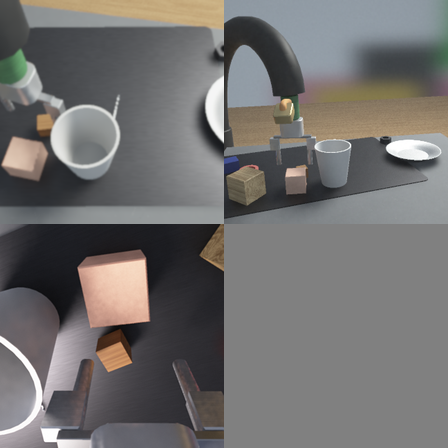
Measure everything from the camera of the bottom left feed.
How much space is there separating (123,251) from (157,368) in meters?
0.123

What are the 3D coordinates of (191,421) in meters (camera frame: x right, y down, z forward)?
(0.099, 0.107, 0.262)

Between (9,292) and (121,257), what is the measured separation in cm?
8.9

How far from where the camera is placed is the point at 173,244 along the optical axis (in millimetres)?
166

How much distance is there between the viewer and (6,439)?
0.947ft

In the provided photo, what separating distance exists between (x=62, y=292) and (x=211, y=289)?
0.427 ft

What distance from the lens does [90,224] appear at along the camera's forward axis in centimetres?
16.1

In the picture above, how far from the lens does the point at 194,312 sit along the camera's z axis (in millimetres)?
192

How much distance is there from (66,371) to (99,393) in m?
0.047

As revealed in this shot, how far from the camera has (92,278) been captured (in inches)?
5.42

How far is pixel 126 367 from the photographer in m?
0.225

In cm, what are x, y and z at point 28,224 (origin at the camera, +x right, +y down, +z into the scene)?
(-6.4, -8.6, 16.5)

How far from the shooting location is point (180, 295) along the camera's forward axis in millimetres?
185

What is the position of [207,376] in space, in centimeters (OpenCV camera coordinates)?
(10.4, 4.3, 22.7)

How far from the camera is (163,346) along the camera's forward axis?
0.211 metres

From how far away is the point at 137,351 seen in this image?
0.704 feet
